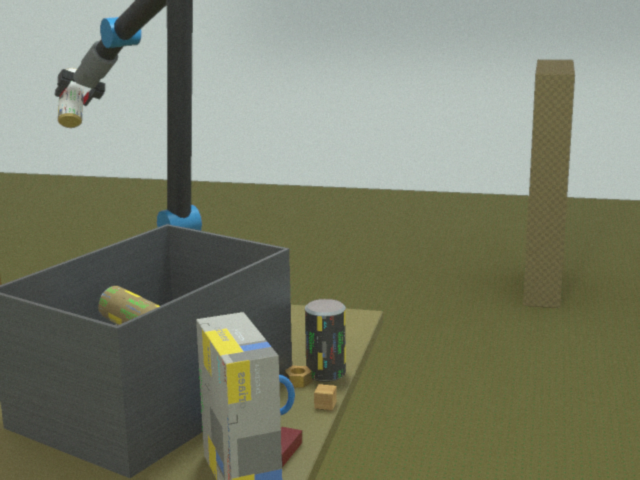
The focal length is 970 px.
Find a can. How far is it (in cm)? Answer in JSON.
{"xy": [71, 105], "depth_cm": 212.7}
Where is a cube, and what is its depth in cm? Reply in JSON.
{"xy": [325, 397], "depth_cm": 148.7}
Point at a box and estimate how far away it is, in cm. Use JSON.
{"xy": [239, 399], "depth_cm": 119.1}
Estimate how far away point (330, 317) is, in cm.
154.9
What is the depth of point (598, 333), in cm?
386.8
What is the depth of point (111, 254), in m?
1.578
